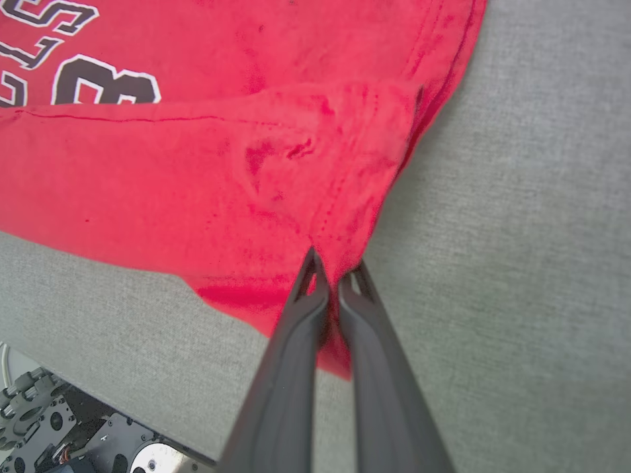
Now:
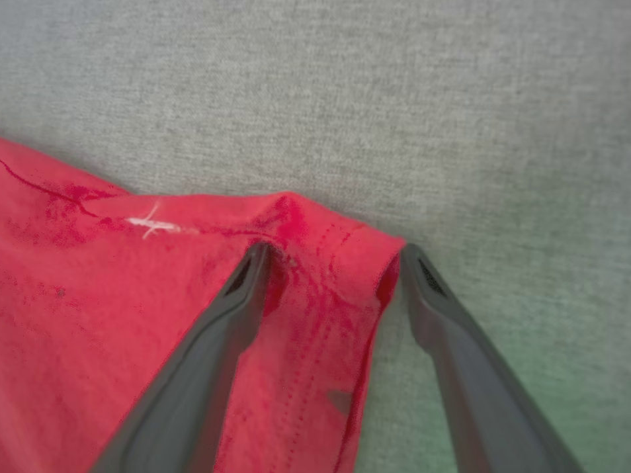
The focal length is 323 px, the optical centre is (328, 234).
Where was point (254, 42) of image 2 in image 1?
out of view
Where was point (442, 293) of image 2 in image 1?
on the gripper
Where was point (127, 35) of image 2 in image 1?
out of view
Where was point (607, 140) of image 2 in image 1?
out of view
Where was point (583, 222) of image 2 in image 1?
out of view
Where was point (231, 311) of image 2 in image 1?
on the gripper
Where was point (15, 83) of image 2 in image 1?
out of view
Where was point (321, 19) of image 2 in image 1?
out of view
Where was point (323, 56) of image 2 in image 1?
out of view
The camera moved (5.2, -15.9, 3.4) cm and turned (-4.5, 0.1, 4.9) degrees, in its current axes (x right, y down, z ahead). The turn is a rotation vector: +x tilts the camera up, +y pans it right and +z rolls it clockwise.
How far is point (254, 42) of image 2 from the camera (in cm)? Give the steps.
Same point in image 1: out of view, so can't triangulate
Estimated depth: about 11.2 cm
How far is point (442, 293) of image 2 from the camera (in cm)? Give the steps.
Same point in image 1: it moves with the camera, so can't triangulate
Estimated depth: about 8.2 cm
